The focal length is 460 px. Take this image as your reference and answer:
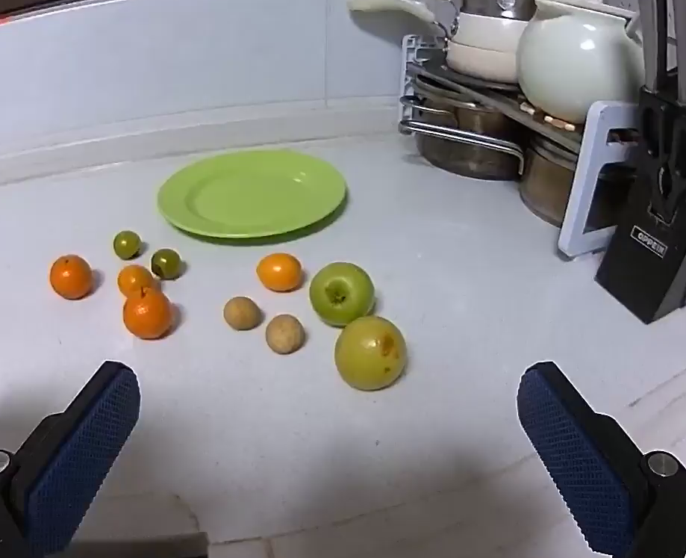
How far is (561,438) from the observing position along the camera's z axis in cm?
8.7

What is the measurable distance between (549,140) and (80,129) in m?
0.65

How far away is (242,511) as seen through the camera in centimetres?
23.7

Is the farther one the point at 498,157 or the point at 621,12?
the point at 498,157

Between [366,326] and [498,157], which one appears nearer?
[366,326]

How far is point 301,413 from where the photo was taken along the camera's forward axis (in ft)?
0.98

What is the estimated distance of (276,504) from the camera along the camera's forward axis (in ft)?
0.79

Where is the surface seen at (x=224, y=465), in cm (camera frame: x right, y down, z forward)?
(-7.1, 11.6, 26.1)

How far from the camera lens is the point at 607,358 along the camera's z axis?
335mm

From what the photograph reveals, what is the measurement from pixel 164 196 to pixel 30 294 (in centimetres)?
19.7

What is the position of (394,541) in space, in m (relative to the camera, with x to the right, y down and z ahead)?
(0.029, 0.147, 0.225)

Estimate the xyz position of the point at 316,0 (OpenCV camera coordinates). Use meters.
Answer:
(-0.038, -0.409, 0.587)

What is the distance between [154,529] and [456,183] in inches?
20.77

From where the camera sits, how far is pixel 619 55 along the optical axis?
33.9 centimetres

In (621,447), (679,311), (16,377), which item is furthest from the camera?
(679,311)

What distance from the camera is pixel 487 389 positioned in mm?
316

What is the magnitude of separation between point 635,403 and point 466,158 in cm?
39.9

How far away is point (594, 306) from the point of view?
1.273 feet

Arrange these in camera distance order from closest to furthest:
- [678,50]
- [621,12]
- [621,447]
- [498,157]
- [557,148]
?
[621,447]
[678,50]
[621,12]
[557,148]
[498,157]

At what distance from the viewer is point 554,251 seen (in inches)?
18.20

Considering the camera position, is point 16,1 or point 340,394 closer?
point 340,394

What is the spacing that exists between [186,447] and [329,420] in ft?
0.31

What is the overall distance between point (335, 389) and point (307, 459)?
60 millimetres
